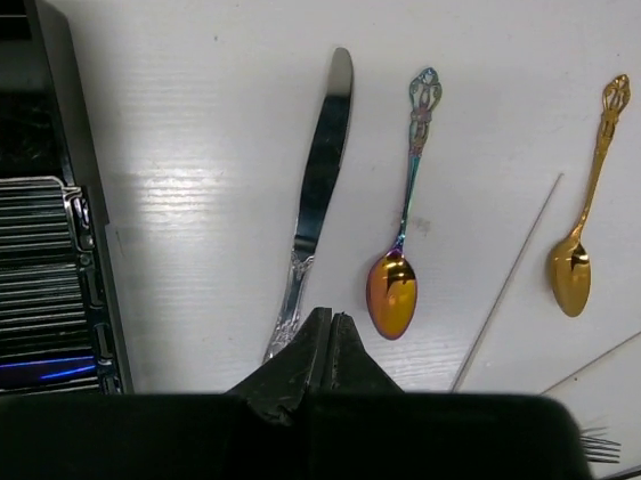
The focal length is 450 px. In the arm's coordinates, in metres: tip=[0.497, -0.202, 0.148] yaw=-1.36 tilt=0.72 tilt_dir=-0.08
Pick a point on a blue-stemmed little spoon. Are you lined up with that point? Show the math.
Blue-stemmed little spoon: at (392, 292)
Where the gripper would land if lowered straight down: (289, 258)
Offset right in the image ≈ 0.060 m
Offset up in the image ≈ -0.020 m
Image right, in the arm's axes = (cos(yaw), sin(yaw)) = (cos(-1.36), sin(-1.36)) = (0.209, -0.978)
Image up, in the arm's axes = (-sin(yaw), cos(yaw)) = (0.978, 0.209)
Move = offset right × image right + offset up × image up = 0.060 × (0.209, -0.978) + (-0.020) × (0.978, 0.209) = (-0.007, -0.063) m
Target = tip + move = (0.497, -0.202) + (-0.007, -0.063) = (0.490, -0.265) m
Length of the move = √((-0.007)² + (-0.063)²) = 0.063 m
Lined up (within 0.02 m)? 0.063 ≥ 0.02, so no
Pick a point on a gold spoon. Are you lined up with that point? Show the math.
Gold spoon: at (578, 255)
Where the gripper would land if lowered straight down: (289, 258)
Offset right in the image ≈ 0.197 m
Offset up in the image ≈ -0.002 m
Image right, in the arm's axes = (cos(yaw), sin(yaw)) = (cos(-1.36), sin(-1.36)) = (0.209, -0.978)
Image up, in the arm's axes = (-sin(yaw), cos(yaw)) = (0.978, 0.209)
Move = offset right × image right + offset up × image up = 0.197 × (0.209, -0.978) + (-0.002) × (0.978, 0.209) = (0.039, -0.193) m
Target = tip + move = (0.497, -0.202) + (0.039, -0.193) = (0.536, -0.395) m
Length of the move = √(0.039² + (-0.193)²) = 0.197 m
Lined up (within 0.02 m)? 0.197 ≥ 0.02, so no
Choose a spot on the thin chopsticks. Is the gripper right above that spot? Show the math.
Thin chopsticks: at (504, 285)
Where the gripper would land if lowered straight down: (289, 258)
Offset right in the image ≈ 0.148 m
Offset up in the image ≈ -0.024 m
Image right, in the arm's axes = (cos(yaw), sin(yaw)) = (cos(-1.36), sin(-1.36)) = (0.209, -0.978)
Image up, in the arm's axes = (-sin(yaw), cos(yaw)) = (0.978, 0.209)
Move = offset right × image right + offset up × image up = 0.148 × (0.209, -0.978) + (-0.024) × (0.978, 0.209) = (0.007, -0.150) m
Target = tip + move = (0.497, -0.202) + (0.007, -0.150) = (0.504, -0.352) m
Length of the move = √(0.007² + (-0.150)²) = 0.150 m
Lined up (within 0.02 m)? 0.150 ≥ 0.02, so no
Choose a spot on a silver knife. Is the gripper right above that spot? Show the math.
Silver knife: at (315, 186)
Where the gripper would land if lowered straight down: (289, 258)
Offset right in the image ≈ 0.016 m
Offset up in the image ≈ 0.044 m
Image right, in the arm's axes = (cos(yaw), sin(yaw)) = (cos(-1.36), sin(-1.36)) = (0.209, -0.978)
Image up, in the arm's axes = (-sin(yaw), cos(yaw)) = (0.978, 0.209)
Move = offset right × image right + offset up × image up = 0.016 × (0.209, -0.978) + 0.044 × (0.978, 0.209) = (0.046, -0.006) m
Target = tip + move = (0.497, -0.202) + (0.046, -0.006) = (0.543, -0.208) m
Length of the move = √(0.046² + (-0.006)²) = 0.046 m
Lined up (within 0.02 m)? 0.046 ≥ 0.02, so no
